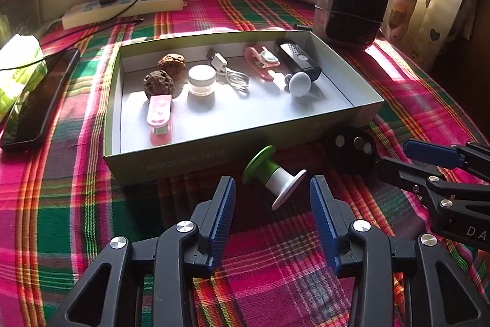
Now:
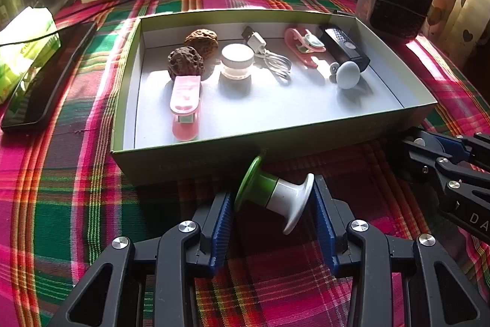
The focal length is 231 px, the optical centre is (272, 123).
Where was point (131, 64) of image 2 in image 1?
[114, 86]
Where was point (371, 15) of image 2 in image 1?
[326, 26]
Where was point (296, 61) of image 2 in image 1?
[255, 76]
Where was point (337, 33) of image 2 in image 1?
[291, 47]
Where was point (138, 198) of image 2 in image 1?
[125, 196]
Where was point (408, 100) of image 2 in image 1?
[358, 101]
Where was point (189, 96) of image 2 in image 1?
[162, 112]
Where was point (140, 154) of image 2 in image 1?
[126, 157]
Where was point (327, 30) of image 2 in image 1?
[282, 46]
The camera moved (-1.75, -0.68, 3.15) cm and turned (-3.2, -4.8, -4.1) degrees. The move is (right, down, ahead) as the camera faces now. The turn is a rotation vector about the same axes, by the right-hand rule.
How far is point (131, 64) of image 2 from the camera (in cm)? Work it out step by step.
In image 1: (114, 86)
Lens distortion: too large to triangulate
Depth: about 14.3 cm
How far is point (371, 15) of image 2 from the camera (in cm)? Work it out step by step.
In image 1: (326, 26)
Lens distortion: too large to triangulate
Depth: about 28.2 cm
